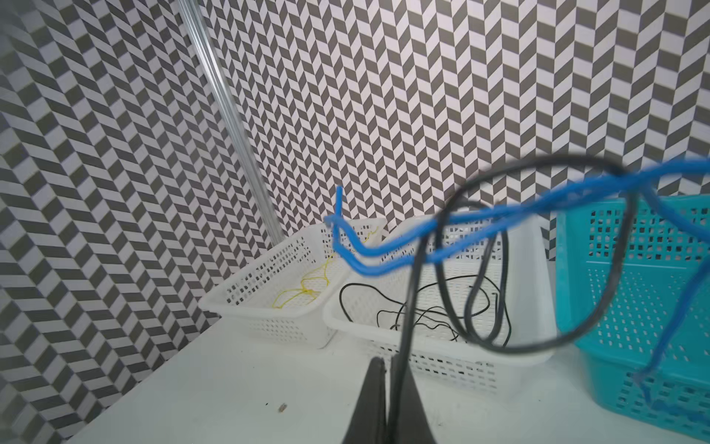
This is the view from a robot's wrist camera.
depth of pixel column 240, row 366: 17.7 inches
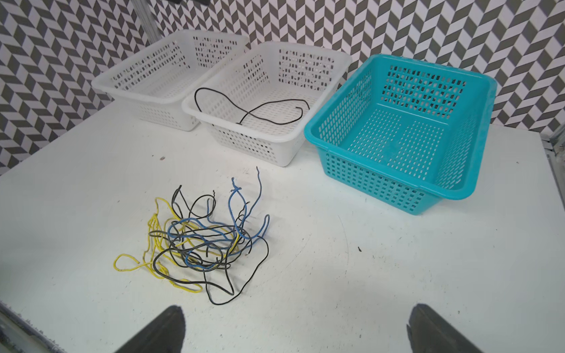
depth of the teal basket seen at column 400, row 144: 18.9 inches
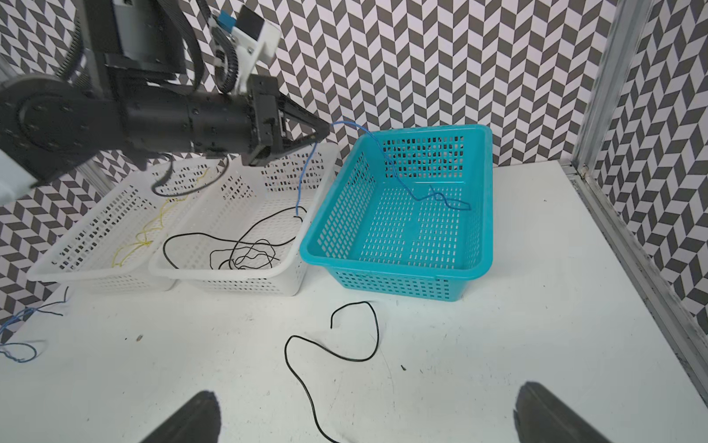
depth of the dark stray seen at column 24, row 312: 25.7 inches
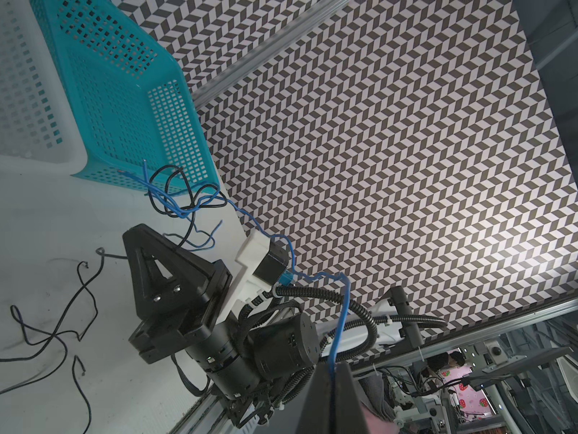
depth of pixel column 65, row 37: 22.1 inches
